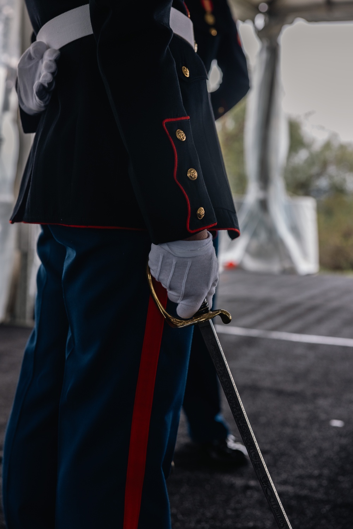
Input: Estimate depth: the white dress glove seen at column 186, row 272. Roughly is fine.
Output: ~1.3 metres
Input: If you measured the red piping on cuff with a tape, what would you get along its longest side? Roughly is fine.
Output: ~0.2 metres
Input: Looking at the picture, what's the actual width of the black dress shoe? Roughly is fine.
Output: ~0.1 metres
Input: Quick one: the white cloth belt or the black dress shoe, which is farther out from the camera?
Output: the black dress shoe
